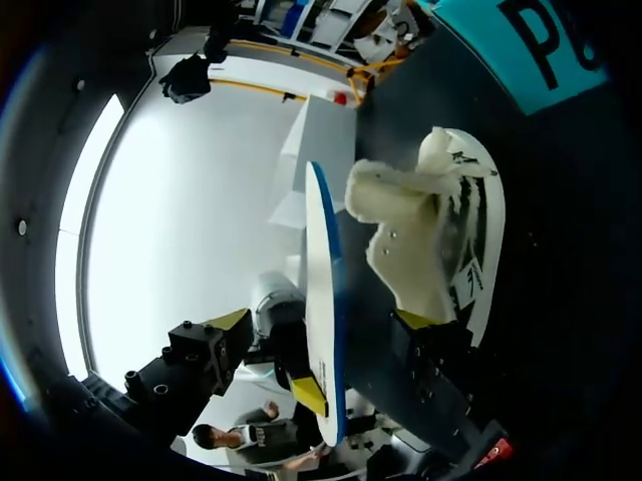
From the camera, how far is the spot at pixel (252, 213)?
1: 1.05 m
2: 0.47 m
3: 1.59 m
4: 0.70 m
3
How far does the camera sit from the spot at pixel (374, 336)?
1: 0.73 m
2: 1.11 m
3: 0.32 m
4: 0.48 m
3
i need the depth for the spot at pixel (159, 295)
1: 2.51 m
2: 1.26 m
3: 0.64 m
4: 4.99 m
2
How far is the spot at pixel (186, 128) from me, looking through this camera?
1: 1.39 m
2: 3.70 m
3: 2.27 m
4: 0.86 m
1
